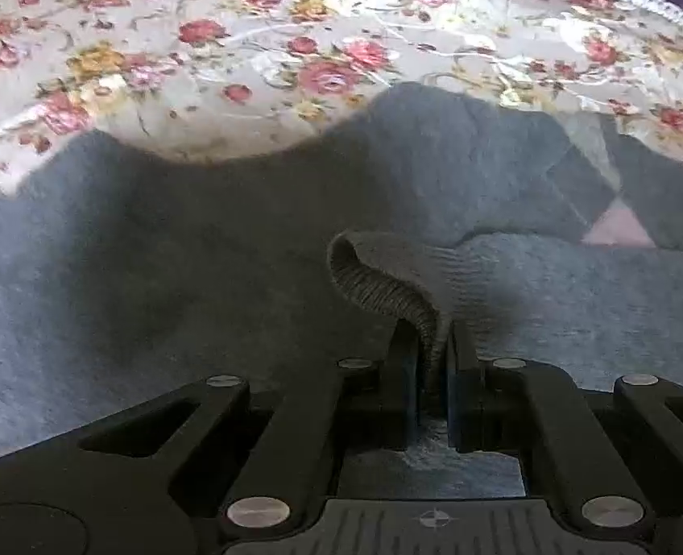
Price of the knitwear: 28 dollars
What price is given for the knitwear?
28 dollars
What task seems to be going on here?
The gripper seems to be handling a garment, perhaps to fold or move it.
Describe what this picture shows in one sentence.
A black gripper pinches the ribbed edge of a grey knit garment lying on a light fabric printed with red, pink and yellow flowers.
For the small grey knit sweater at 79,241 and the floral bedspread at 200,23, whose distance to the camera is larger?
The floral bedspread lies farther out.
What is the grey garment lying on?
A floral-patterned cloth
